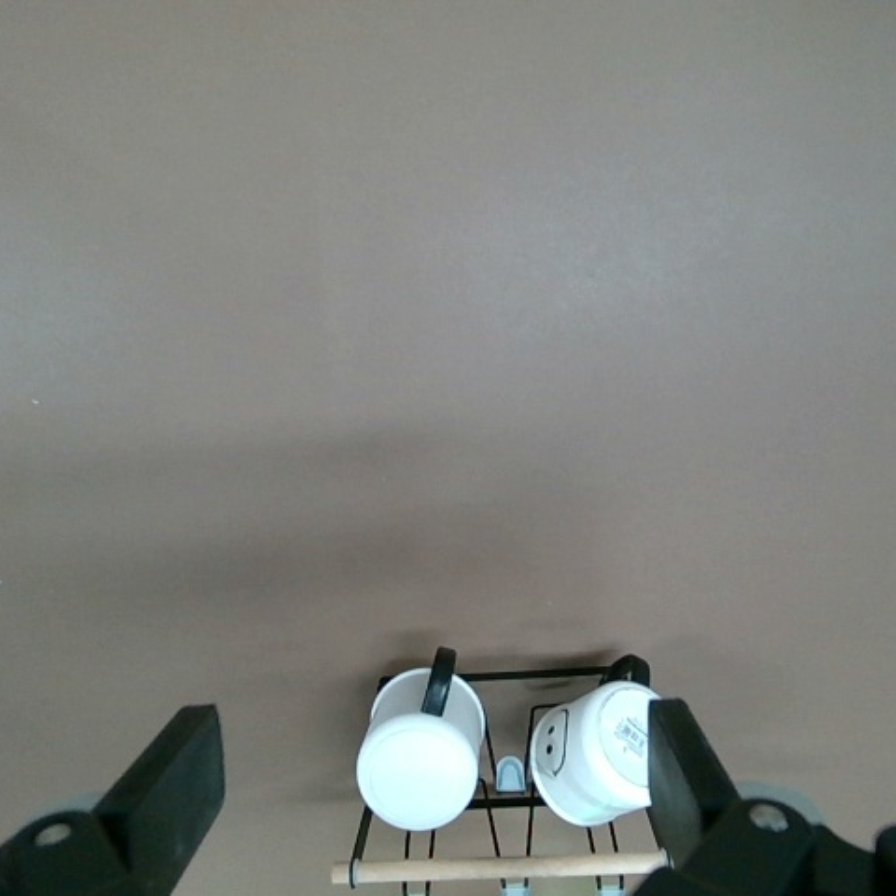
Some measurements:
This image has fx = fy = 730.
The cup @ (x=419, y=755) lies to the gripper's left.
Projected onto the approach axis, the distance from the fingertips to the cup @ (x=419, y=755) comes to 0.322 meters.
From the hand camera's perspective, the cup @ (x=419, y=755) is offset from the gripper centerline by 0.192 meters down.
